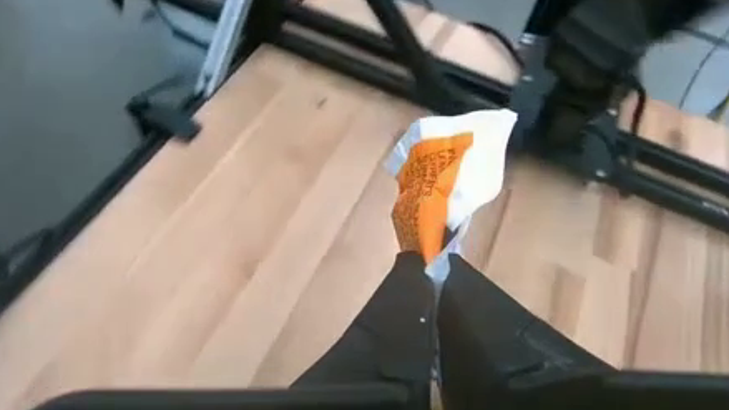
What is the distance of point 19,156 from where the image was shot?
1472mm

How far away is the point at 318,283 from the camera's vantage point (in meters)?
0.471

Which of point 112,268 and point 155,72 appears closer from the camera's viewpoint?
point 112,268

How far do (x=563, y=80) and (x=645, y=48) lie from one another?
0.274ft

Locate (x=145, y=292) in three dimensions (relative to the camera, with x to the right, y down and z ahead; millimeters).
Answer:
(-179, 72, 446)

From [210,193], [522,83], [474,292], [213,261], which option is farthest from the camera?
[522,83]

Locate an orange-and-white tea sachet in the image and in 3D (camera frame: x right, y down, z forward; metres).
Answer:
(442, 181), at (0.017, -0.005, 0.118)

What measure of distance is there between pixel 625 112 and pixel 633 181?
11.5 cm

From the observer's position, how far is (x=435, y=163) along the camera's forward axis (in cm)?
12.1

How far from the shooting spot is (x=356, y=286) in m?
0.474

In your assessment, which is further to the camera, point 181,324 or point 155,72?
point 155,72

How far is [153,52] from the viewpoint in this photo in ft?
5.815

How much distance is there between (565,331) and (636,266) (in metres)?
0.116

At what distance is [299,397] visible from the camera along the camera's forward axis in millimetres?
35

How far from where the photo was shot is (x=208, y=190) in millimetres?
513

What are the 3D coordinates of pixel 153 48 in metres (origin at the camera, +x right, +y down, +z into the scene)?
(-0.699, -0.518, 1.778)

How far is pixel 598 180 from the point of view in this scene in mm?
566

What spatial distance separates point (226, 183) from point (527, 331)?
475mm
